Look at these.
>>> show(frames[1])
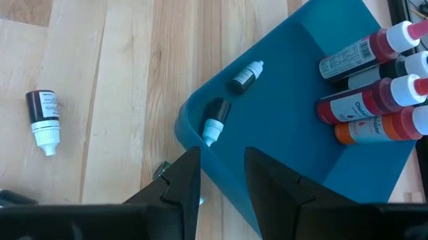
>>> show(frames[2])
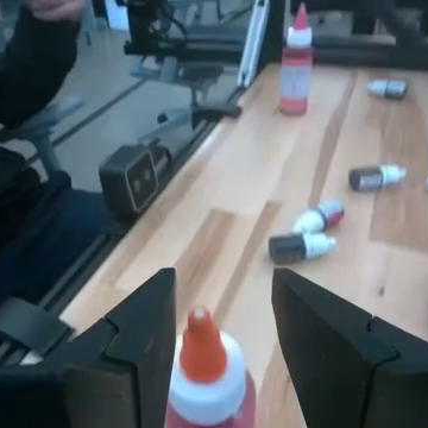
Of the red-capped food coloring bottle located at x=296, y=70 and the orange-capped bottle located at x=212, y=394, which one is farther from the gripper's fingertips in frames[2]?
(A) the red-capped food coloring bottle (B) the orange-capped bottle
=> A
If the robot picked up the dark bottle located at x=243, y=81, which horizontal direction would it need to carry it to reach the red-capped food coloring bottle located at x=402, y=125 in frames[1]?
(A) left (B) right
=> B
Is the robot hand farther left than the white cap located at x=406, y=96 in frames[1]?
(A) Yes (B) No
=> A
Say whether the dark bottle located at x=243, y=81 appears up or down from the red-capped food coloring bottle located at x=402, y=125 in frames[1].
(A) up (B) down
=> A
